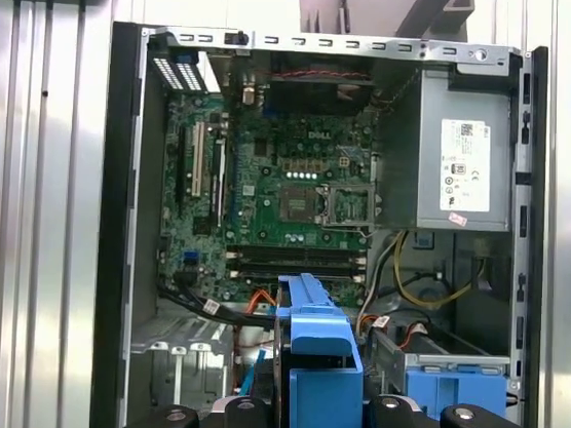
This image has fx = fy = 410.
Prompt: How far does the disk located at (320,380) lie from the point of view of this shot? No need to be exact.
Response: Seen from the camera, the disk located at (320,380) lies at a depth of 11cm.

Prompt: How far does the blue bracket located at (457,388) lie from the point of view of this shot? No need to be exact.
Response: Seen from the camera, the blue bracket located at (457,388) lies at a depth of 32cm.

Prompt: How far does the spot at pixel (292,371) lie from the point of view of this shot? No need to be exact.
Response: Seen from the camera, the spot at pixel (292,371) lies at a depth of 11cm.

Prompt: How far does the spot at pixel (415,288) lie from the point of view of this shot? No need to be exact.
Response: Seen from the camera, the spot at pixel (415,288) lies at a depth of 49cm.

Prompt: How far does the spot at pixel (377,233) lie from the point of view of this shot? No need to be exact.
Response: Seen from the camera, the spot at pixel (377,233) lies at a depth of 49cm.

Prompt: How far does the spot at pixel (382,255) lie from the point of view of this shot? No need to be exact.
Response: Seen from the camera, the spot at pixel (382,255) lies at a depth of 48cm.

